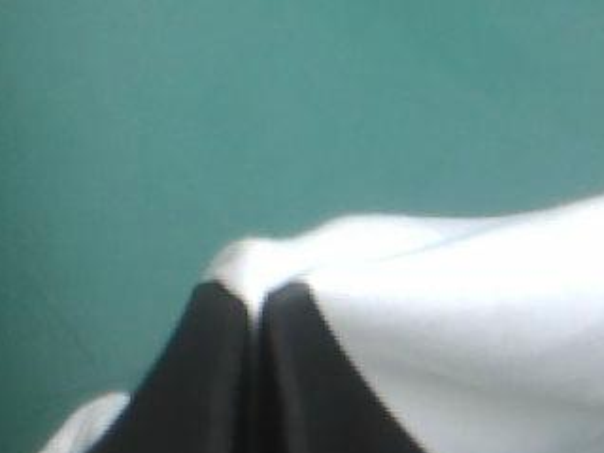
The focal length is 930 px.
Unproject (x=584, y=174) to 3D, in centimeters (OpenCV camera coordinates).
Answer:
(15.3, -2.9, 52.1)

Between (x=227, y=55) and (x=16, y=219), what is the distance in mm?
142

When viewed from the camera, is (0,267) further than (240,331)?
Yes

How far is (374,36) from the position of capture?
20.57 inches

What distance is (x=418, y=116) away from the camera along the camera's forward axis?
512 millimetres

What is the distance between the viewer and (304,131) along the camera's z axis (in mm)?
497

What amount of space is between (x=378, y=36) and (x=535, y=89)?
0.306 ft

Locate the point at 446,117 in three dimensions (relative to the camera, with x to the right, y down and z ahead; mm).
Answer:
(79, -60, 515)

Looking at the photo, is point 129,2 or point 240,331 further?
point 129,2

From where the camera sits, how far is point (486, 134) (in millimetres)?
517

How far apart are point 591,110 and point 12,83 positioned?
32.0 centimetres

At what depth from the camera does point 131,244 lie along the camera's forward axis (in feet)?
1.521

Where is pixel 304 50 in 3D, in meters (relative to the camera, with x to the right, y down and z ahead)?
(0.002, -0.098, 0.511)

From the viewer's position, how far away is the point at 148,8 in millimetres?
501

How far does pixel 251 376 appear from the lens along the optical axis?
0.346 feet

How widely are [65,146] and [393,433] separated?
0.410 m

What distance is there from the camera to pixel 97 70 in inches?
19.10

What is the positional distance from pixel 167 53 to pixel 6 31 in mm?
86

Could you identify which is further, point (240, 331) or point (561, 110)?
point (561, 110)

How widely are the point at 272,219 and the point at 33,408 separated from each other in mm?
145

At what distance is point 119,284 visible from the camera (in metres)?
0.457
